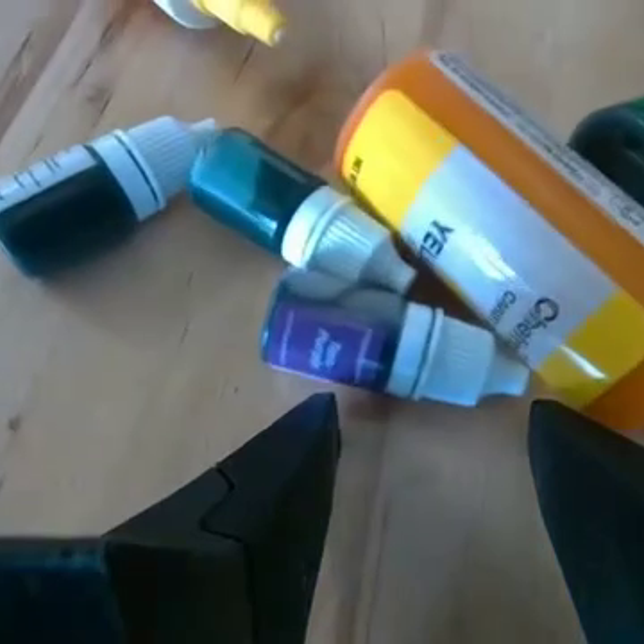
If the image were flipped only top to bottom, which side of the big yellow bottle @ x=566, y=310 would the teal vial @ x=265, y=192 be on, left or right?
Left.
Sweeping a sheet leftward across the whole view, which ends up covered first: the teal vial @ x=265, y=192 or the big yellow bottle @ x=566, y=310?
The big yellow bottle.
